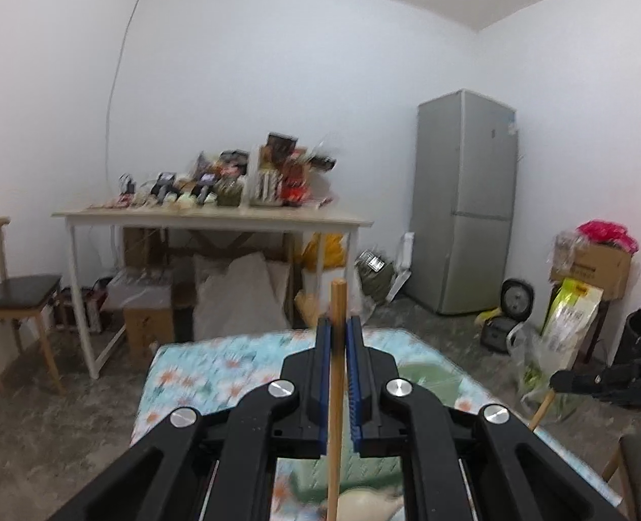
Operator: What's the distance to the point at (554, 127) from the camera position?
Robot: 162 cm.
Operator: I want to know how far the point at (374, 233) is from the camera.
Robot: 252 cm.
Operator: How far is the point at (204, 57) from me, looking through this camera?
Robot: 195 cm.
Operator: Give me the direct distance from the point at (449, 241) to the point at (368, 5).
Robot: 220 cm.
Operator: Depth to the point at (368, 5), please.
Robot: 208 cm.
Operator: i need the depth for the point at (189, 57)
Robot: 192 cm.
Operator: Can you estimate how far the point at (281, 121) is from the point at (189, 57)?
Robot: 97 cm.
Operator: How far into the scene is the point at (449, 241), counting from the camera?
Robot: 201 cm.
